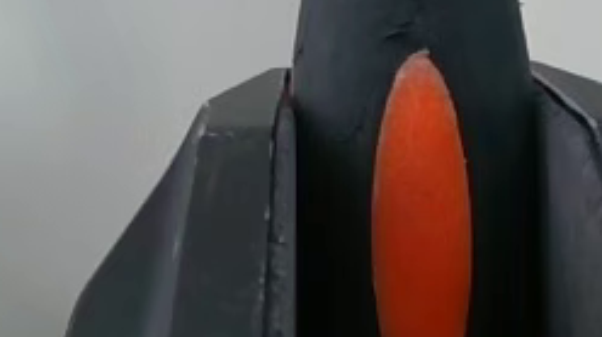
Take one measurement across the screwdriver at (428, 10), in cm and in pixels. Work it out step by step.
Physical size ~ 1.8 cm
Opposite edges: (302, 13), (518, 8)
Size in the image = sqrt((518 - 302)**2 + (13 - 8)**2) = 216 px
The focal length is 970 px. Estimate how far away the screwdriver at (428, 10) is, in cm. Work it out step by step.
Distance from the camera = focal length * physical size / size in the image = 970 * 1.8 / 216 = 8.1 cm
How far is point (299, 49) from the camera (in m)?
0.08
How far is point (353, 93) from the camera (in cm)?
7.9
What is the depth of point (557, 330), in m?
0.08
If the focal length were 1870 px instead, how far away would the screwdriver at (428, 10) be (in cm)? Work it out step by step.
Distance from the camera = focal length * physical size / size in the image = 1870 * 1.8 / 216 = 15.6 cm
